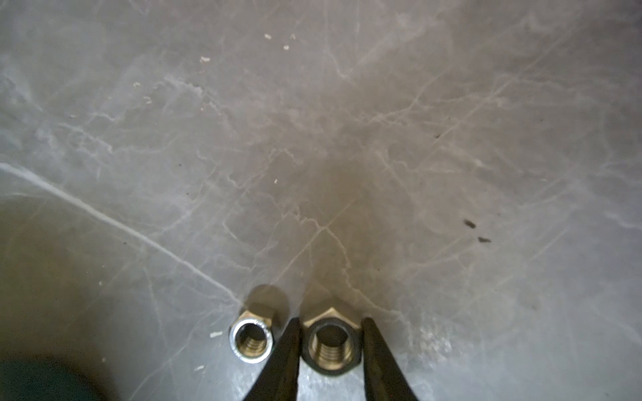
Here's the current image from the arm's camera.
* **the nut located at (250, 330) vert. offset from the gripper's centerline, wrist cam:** Down 0.5 centimetres.
